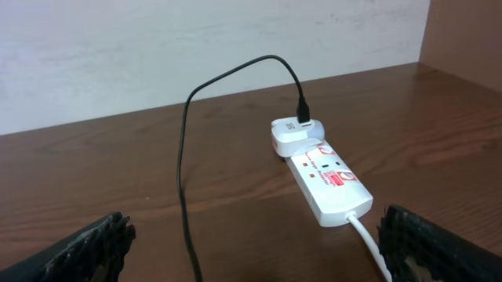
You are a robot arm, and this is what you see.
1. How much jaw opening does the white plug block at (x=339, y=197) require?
0.064 m wide.
